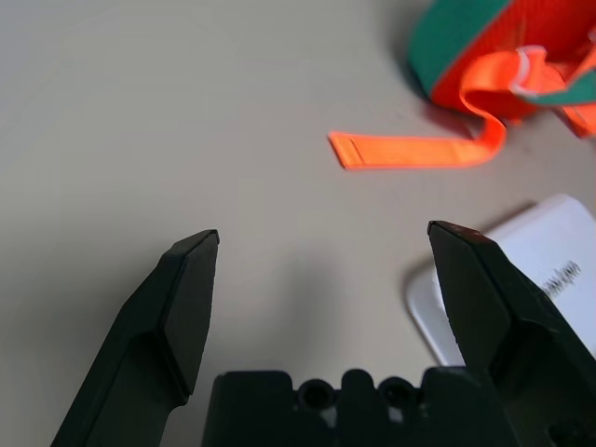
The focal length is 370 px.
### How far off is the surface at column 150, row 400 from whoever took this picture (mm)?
78 mm.

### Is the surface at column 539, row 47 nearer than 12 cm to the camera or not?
Nope.

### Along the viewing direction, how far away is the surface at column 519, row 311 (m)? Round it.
0.08 m.

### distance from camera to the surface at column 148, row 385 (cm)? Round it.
8 cm.

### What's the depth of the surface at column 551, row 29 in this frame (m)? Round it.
0.26 m.

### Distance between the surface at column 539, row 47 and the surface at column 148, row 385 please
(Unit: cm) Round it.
32 cm.

